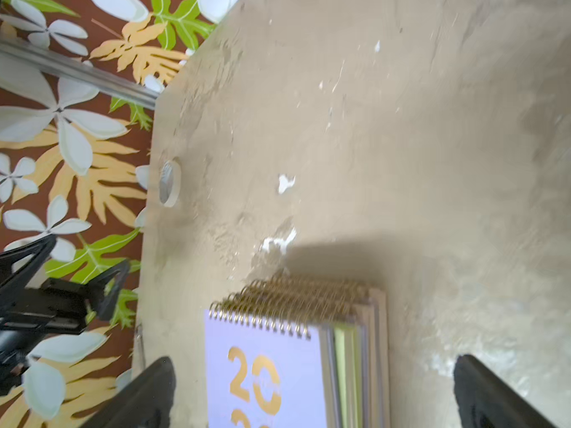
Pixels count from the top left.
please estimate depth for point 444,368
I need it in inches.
Approximately 7.3 inches
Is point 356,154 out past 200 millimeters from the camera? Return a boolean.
True
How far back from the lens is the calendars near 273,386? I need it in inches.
Approximately 8.0 inches
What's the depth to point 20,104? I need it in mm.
Approximately 695 millimeters
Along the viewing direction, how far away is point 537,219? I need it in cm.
Approximately 15.2 centimeters
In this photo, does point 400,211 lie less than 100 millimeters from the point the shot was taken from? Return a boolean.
False
